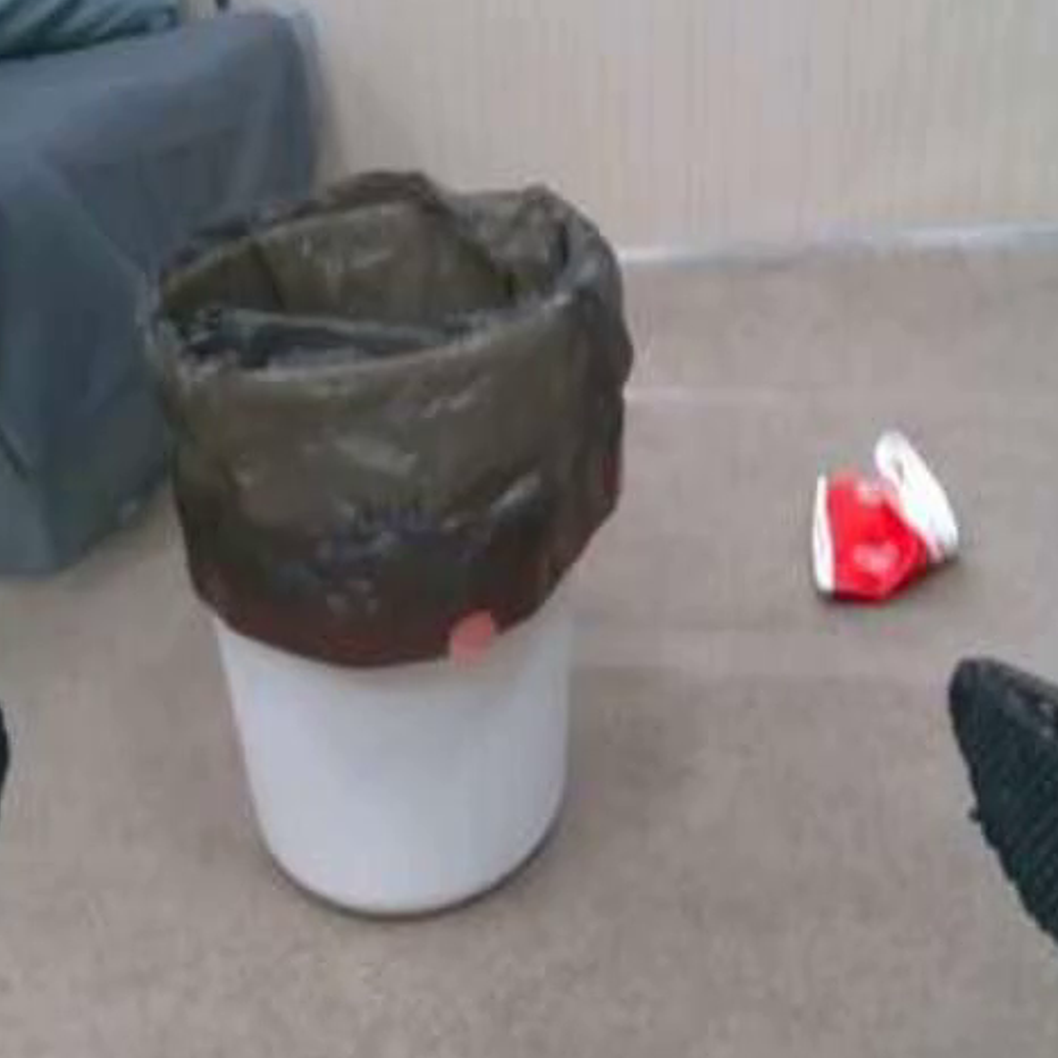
How distant is the crushed red-and-white cup at (884, 525) from the trash bin at (407, 623) (centimetres)? Just the number.

51.4

Judging by the image, how wide do you think the crushed red-and-white cup at (884, 525) is (centimetres)? Just the number.

11.7

